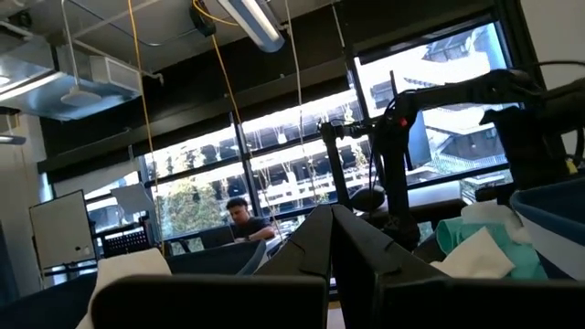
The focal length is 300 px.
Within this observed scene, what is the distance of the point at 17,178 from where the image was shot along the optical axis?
358.0 centimetres

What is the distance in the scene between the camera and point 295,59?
10.550ft

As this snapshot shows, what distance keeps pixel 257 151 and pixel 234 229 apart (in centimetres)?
113.2

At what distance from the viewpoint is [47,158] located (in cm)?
384.0

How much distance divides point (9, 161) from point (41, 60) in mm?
1696

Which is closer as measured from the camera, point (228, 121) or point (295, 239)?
point (295, 239)

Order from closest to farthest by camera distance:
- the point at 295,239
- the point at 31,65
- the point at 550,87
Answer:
the point at 295,239, the point at 550,87, the point at 31,65

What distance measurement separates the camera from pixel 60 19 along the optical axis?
8.437 ft

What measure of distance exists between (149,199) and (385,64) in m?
3.073

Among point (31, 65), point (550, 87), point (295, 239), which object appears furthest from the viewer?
point (31, 65)

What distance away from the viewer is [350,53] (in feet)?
10.081

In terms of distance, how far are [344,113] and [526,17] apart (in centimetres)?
262.4

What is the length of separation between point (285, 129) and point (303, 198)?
0.812 meters

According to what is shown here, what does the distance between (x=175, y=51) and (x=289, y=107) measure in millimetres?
1419

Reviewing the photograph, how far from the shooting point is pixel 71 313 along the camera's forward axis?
1.130 feet

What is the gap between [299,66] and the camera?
10.519ft

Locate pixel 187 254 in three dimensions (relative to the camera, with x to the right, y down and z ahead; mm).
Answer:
(-125, 101, 344)

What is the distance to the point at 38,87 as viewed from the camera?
115.55 inches

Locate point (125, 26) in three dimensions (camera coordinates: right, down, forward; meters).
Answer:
(-1.620, -1.355, 2.797)

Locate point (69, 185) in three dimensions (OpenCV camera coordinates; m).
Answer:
(-2.921, 0.238, 3.793)

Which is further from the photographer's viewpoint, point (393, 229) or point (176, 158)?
point (176, 158)

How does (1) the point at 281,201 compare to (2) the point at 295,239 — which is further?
(1) the point at 281,201

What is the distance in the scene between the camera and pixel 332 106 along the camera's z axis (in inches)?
128.65
